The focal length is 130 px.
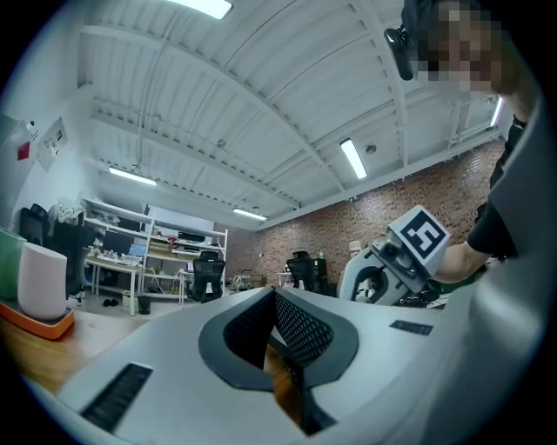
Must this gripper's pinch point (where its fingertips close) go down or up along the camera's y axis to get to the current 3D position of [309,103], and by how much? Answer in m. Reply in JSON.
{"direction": "up", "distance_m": 1.789}

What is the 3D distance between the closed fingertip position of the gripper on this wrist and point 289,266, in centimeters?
259.2

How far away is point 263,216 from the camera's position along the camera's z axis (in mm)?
4633

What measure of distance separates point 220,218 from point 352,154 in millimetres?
4263

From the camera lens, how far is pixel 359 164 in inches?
83.44

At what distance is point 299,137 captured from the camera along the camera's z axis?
194.5 centimetres

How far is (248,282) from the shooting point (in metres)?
4.296

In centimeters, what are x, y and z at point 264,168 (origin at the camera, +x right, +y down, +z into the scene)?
(-30.1, -122.0, 283.8)

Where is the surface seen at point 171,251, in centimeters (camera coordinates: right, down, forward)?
(-241.5, 67.8, 246.8)

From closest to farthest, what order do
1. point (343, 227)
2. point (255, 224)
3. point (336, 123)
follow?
point (336, 123)
point (343, 227)
point (255, 224)

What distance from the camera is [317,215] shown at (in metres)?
3.895

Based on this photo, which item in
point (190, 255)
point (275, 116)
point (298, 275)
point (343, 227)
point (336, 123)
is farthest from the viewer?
point (343, 227)

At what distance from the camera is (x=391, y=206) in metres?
2.647

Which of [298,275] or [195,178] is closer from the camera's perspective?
[298,275]

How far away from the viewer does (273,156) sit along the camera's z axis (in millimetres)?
2501

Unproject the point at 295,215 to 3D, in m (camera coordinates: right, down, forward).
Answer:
(0.602, -0.227, 4.356)

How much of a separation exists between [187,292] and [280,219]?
3543mm

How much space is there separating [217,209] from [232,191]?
116.3 cm

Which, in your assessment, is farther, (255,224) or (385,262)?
(255,224)

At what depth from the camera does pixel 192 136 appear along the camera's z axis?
6.076 feet

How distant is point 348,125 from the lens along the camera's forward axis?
5.902ft

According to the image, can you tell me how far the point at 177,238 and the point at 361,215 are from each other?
460.4cm

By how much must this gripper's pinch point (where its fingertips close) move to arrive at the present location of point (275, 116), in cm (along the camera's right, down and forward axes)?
(-3.7, -157.4, 147.1)

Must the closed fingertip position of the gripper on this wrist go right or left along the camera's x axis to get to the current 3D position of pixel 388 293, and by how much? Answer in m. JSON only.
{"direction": "right", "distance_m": 0.143}

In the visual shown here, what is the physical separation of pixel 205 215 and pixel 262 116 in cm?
349.0

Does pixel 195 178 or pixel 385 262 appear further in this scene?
pixel 195 178

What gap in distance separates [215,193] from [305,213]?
111.75 inches
